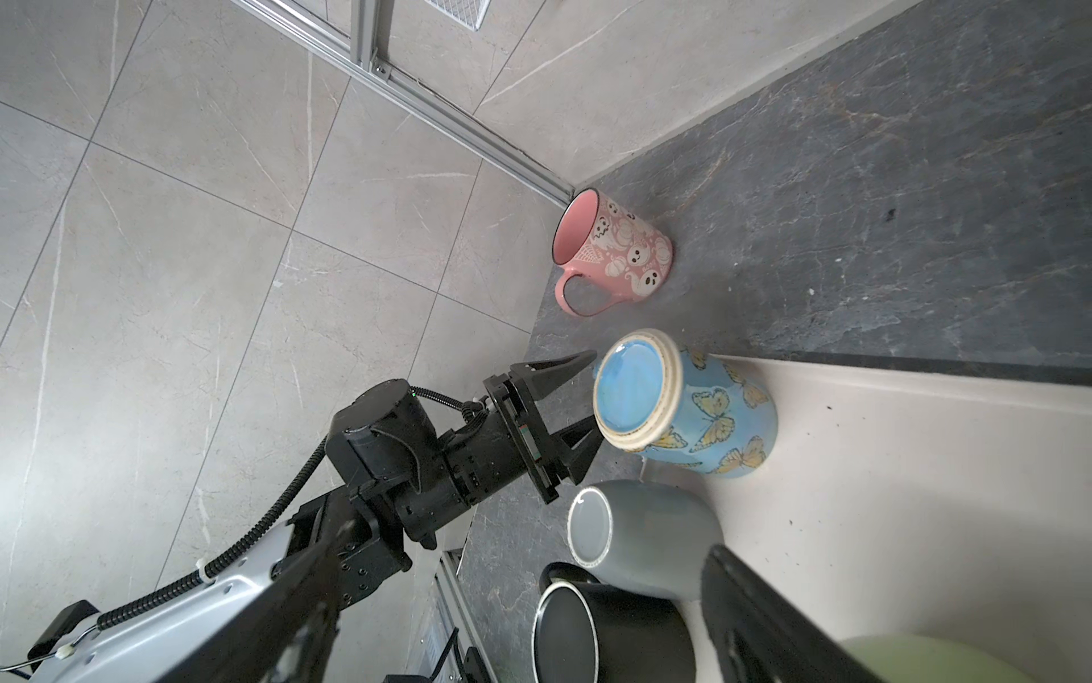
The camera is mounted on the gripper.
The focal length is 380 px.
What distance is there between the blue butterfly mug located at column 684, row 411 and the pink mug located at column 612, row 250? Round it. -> roughly 21 centimetres
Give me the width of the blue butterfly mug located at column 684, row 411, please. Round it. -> roughly 8 centimetres
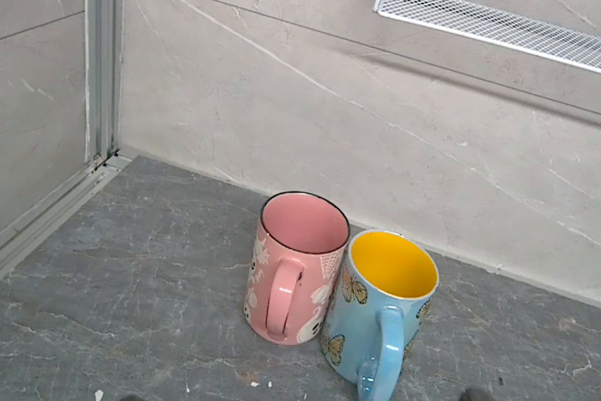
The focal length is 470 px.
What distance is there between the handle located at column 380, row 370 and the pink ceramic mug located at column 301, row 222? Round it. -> roughly 16 centimetres
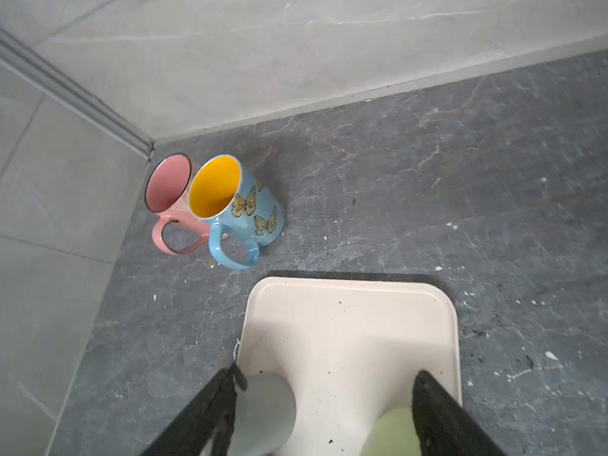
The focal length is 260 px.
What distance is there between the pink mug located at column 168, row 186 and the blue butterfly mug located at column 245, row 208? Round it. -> roughly 16 centimetres
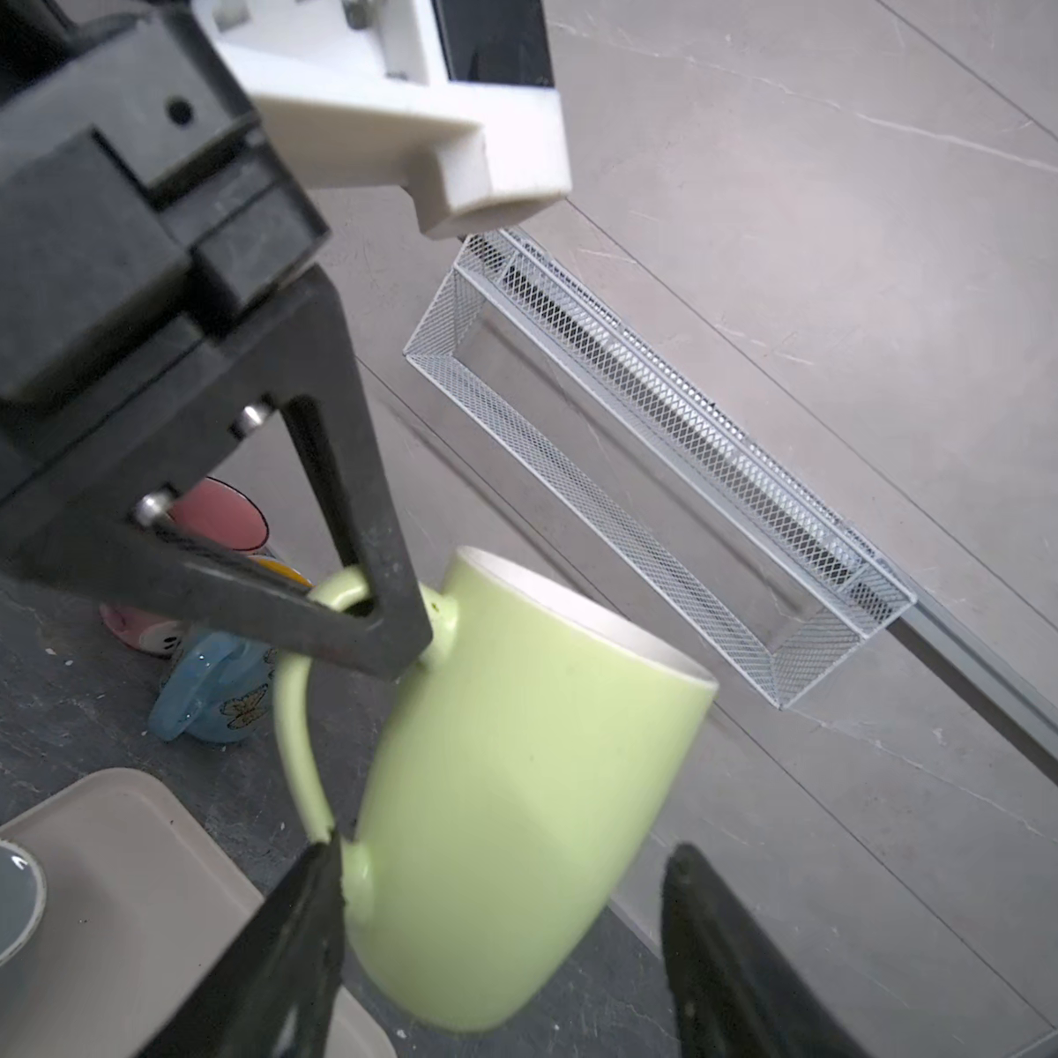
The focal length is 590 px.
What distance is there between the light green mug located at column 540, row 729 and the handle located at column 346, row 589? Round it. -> roughly 5 centimetres
